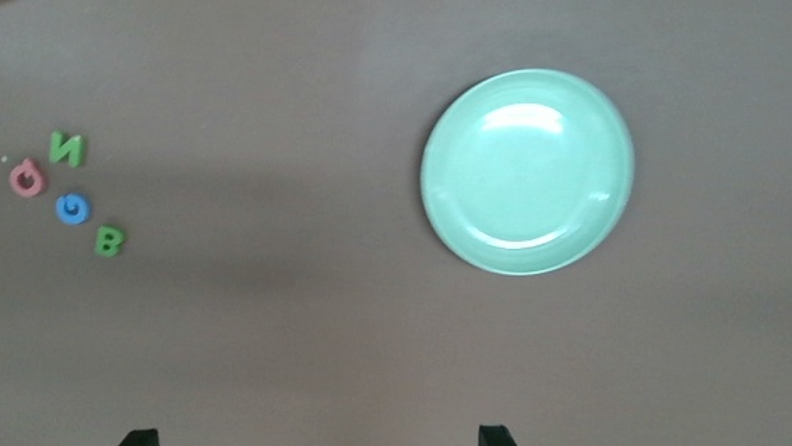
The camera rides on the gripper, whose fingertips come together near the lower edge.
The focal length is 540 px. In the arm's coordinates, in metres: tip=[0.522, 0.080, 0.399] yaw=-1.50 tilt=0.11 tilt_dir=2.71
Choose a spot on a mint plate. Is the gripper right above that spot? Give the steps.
Mint plate: pixel (528, 172)
Spot straight below the gripper: (362, 214)
Gap right in the image ≈ 0.165 m
Gap up in the image ≈ 0.041 m
Image right, in the arm's axes = (cos(yaw), sin(yaw)) = (cos(-1.50), sin(-1.50)) = (0.071, -0.997)
Image up, in the arm's axes = (-sin(yaw), cos(yaw)) = (0.997, 0.071)
Move = gap right × image right + gap up × image up = 0.165 × (0.071, -0.997) + 0.041 × (0.997, 0.071) = (0.053, -0.162) m
New position = tip + move = (0.522, 0.080) + (0.053, -0.162) = (0.575, -0.082) m
Distance to move = √(0.053² + (-0.162)²) = 0.170 m
Lined up (within 0.02 m)? 0.170 ≥ 0.02, so no
